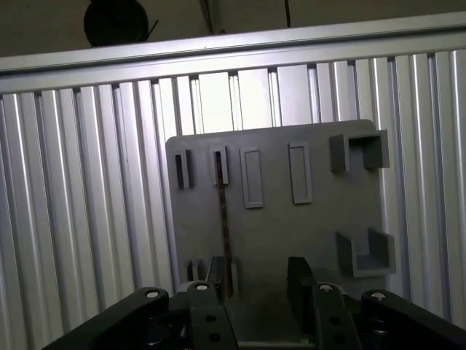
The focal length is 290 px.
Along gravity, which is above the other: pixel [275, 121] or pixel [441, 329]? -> Pixel [441, 329].
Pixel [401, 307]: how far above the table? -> Around 19.2 centimetres.
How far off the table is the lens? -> Around 29.0 centimetres.
